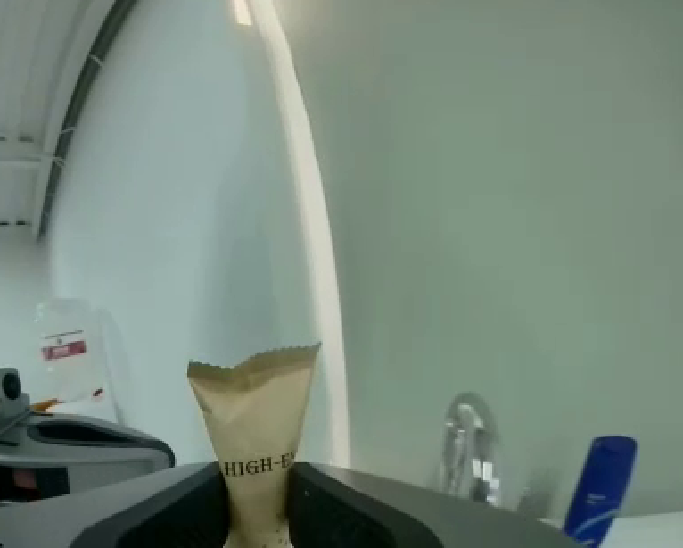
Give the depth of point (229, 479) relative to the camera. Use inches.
Estimated at 2.8 inches.
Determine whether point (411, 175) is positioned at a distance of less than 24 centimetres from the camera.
no
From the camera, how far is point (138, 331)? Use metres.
Somewhere near 0.661 metres.
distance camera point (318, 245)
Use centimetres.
About 52.8 centimetres.
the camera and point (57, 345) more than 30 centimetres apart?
yes
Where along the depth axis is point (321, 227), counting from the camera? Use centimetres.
53.5 centimetres, roughly.
